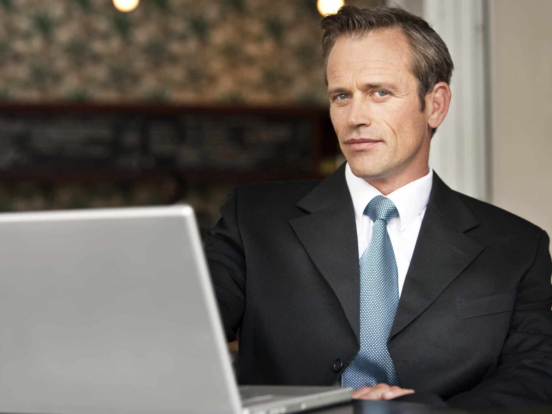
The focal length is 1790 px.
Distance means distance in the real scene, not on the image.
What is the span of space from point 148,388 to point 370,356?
1.05 metres

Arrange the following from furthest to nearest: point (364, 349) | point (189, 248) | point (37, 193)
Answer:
point (37, 193), point (364, 349), point (189, 248)

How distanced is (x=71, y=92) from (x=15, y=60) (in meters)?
0.51

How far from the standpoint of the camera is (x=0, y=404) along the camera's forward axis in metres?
2.06

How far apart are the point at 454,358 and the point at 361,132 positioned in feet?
1.36

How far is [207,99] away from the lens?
582 inches

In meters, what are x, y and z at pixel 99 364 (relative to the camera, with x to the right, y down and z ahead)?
(-0.18, 0.16, 1.84)

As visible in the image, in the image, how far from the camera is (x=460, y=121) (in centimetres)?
606

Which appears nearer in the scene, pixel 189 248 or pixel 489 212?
pixel 189 248

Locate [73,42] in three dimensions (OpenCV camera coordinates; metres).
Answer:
(-1.64, -1.33, 14.42)

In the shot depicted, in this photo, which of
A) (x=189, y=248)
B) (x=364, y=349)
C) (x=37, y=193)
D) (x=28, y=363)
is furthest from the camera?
(x=37, y=193)

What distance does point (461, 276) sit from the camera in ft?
9.65

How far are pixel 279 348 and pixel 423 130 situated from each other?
19.3 inches

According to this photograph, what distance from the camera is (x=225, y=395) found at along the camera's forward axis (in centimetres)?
174

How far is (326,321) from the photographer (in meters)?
2.91

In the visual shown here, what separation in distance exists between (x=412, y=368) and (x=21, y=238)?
3.79 ft

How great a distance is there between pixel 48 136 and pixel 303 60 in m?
2.44

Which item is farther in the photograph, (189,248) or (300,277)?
(300,277)

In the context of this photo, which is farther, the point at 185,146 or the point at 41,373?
the point at 185,146

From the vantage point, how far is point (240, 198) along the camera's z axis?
322cm

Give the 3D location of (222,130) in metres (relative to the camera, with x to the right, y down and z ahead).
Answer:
(-0.44, -0.62, 14.47)

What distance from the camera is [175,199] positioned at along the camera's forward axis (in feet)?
43.6

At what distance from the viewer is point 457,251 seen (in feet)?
9.74
